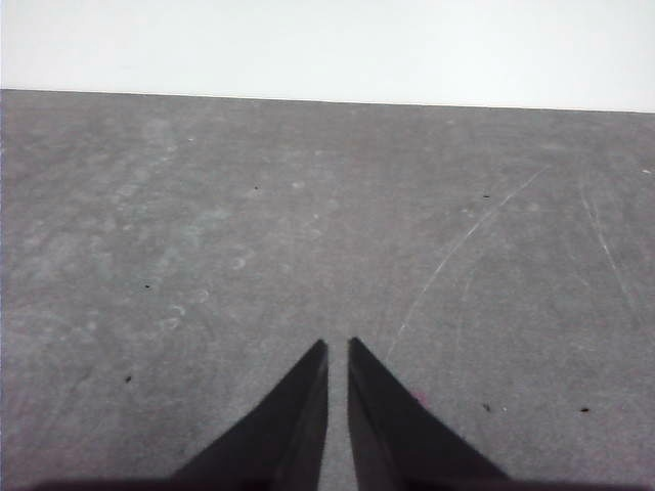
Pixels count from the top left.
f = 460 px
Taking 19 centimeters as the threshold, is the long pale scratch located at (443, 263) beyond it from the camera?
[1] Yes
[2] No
1
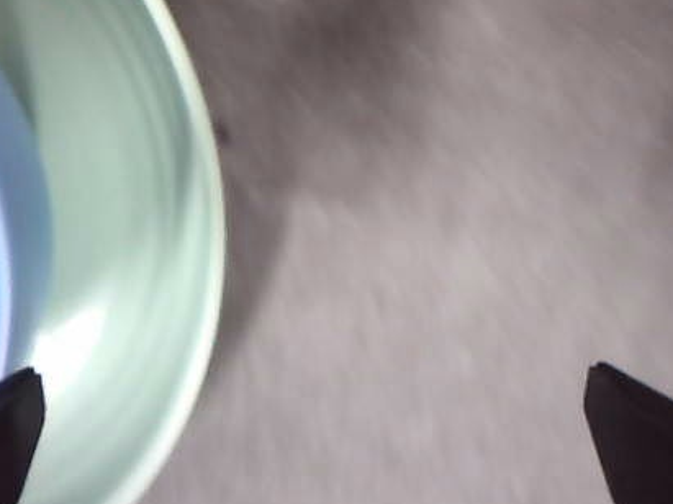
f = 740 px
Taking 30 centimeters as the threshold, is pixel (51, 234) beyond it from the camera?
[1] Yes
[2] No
2
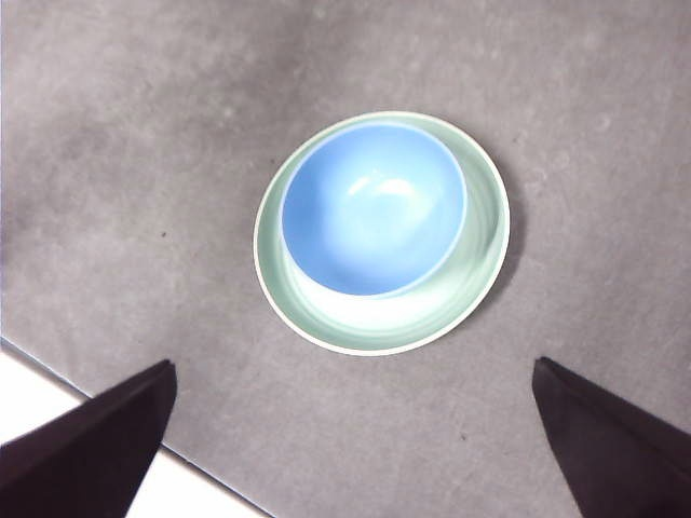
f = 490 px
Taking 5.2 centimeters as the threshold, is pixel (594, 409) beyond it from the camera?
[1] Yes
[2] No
1
